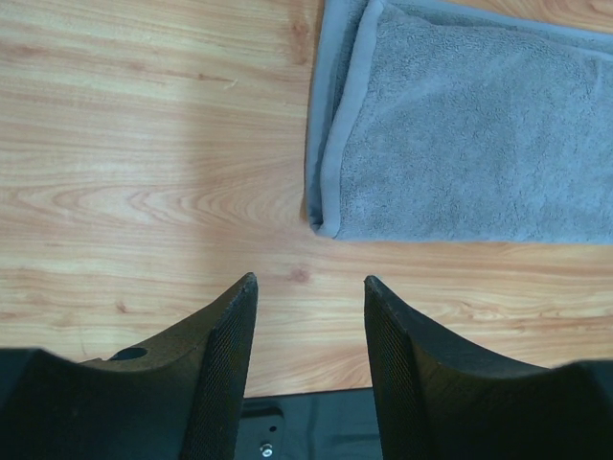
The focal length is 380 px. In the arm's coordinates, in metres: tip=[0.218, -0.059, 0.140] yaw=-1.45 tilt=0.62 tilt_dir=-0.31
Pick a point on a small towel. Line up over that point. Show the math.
Small towel: at (461, 120)
Spot straight below the gripper: (259, 208)
Offset right in the image ≈ 0.157 m
Offset up in the image ≈ 0.062 m
Image right, in the arm's axes = (cos(yaw), sin(yaw)) = (cos(-1.45), sin(-1.45)) = (0.121, -0.993)
Image up, in the arm's axes = (-sin(yaw), cos(yaw)) = (0.993, 0.121)
Move = offset right × image right + offset up × image up = 0.157 × (0.121, -0.993) + 0.062 × (0.993, 0.121) = (0.081, -0.148) m
Target = tip + move = (0.218, -0.059) + (0.081, -0.148) = (0.299, -0.207) m
Length of the move = √(0.081² + (-0.148)²) = 0.169 m
Lined up to begin with (within 0.02 m)? 0.169 ≥ 0.02, so no
